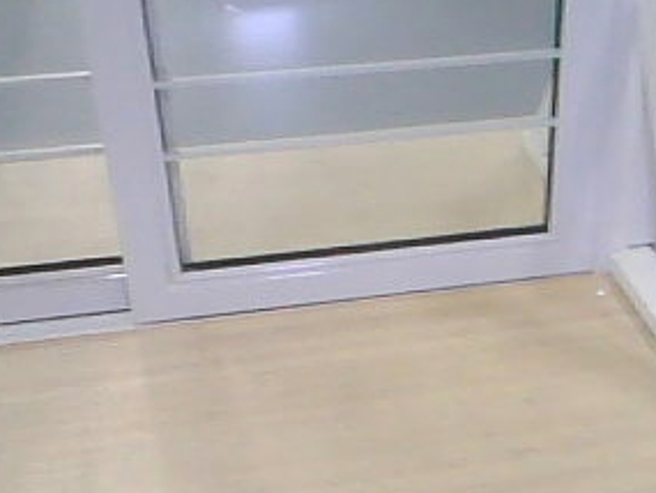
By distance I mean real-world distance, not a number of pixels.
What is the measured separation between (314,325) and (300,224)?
0.499 feet

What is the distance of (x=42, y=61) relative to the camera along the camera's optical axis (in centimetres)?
154.9

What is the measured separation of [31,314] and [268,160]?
1.383ft

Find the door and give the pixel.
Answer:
[360, 28]

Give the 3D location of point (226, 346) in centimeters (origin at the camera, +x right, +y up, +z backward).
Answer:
(-14.3, -14.6, -166.1)

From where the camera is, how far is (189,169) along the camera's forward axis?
1634mm

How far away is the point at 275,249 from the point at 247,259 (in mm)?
43

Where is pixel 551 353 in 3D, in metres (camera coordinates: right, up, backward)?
(0.322, -0.154, -1.610)

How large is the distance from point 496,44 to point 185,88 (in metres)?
0.433

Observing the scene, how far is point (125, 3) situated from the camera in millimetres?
1487

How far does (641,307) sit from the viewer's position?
1.674 metres

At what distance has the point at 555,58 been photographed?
5.308ft

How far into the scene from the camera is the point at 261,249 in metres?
1.718

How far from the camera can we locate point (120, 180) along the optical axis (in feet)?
5.257

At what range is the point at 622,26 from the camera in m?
1.599
